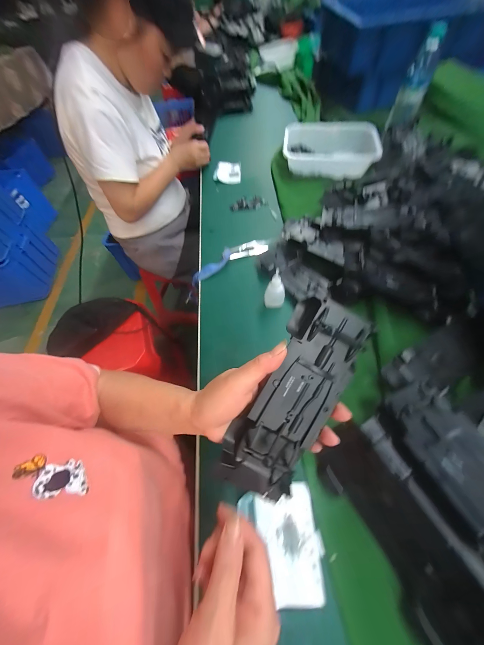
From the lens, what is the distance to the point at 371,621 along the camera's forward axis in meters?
0.214

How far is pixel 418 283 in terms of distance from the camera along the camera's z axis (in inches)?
13.87

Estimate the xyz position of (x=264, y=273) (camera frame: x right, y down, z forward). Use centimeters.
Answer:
(4.7, -10.4, 47.4)

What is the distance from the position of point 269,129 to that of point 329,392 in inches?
47.82

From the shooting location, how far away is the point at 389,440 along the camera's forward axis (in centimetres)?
27.8

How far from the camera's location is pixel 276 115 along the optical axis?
3.133 ft

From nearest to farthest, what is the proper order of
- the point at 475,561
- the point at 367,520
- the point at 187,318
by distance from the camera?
1. the point at 475,561
2. the point at 367,520
3. the point at 187,318

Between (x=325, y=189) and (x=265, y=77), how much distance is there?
1.022 metres

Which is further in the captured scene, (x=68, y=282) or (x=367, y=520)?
(x=68, y=282)

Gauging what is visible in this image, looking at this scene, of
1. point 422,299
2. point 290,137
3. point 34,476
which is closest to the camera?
point 34,476

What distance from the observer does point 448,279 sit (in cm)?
35.2

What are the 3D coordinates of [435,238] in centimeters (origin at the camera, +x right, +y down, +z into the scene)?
(33.6, -14.5, 38.8)

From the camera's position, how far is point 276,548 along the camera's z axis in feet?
0.805

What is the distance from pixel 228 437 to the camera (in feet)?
0.731

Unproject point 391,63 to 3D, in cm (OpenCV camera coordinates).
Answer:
(49.8, -86.5, 74.4)

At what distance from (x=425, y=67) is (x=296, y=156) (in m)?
0.393

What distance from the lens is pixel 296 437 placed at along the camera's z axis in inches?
8.19

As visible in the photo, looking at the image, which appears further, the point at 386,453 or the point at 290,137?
the point at 290,137

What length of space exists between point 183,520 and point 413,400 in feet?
1.033

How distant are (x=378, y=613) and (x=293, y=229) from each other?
53.1 cm

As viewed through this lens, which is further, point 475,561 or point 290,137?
point 290,137

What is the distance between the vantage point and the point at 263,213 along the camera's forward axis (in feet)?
1.907

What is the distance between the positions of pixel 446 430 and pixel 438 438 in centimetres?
1.2
